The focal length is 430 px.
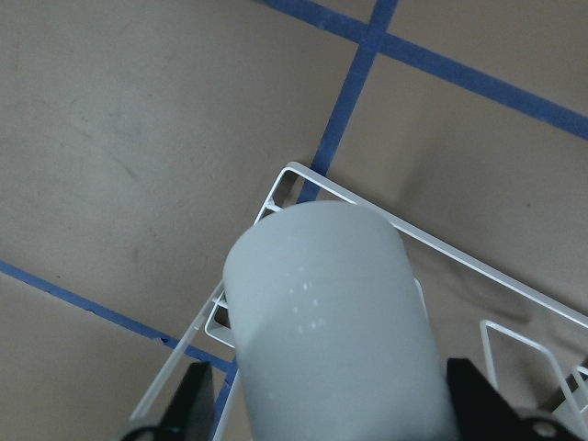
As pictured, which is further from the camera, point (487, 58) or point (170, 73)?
point (170, 73)

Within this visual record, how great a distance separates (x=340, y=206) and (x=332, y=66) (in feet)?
0.342

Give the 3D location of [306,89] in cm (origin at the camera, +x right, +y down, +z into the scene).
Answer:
(0.6, -7.1, 23.0)

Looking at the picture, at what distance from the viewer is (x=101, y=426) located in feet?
1.196

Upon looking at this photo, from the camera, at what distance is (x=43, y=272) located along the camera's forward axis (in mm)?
313

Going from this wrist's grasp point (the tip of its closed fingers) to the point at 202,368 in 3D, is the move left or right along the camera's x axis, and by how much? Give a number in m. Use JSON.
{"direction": "left", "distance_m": 0.043}

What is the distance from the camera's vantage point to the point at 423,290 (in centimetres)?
26.0

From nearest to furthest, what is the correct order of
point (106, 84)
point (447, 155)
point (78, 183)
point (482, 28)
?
point (482, 28)
point (447, 155)
point (106, 84)
point (78, 183)

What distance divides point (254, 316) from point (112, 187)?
181 mm

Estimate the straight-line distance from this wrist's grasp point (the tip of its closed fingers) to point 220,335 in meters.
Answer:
0.152

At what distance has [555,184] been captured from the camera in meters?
0.224

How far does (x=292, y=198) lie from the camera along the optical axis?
254 millimetres

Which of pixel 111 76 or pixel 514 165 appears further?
pixel 111 76

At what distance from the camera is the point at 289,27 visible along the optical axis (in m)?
0.220

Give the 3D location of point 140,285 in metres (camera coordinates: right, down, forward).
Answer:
(-0.109, 0.045, 0.300)

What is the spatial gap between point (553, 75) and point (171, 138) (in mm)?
206

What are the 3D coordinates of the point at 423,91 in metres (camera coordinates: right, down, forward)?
(0.065, -0.066, 0.220)

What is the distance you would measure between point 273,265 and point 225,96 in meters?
0.135

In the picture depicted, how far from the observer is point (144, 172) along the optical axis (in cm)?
26.7

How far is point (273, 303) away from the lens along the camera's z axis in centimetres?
13.2

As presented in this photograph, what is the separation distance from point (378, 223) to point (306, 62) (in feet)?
0.368

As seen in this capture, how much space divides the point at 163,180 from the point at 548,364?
10.39 inches

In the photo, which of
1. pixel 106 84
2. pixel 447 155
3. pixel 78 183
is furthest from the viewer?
pixel 78 183

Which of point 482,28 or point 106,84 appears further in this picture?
point 106,84

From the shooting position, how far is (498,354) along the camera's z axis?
0.876 ft

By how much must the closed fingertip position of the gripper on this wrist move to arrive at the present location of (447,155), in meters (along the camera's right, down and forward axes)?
(0.070, -0.092, 0.069)

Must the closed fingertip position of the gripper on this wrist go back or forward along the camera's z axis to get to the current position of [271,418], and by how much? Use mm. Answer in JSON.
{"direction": "back", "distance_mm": 40}
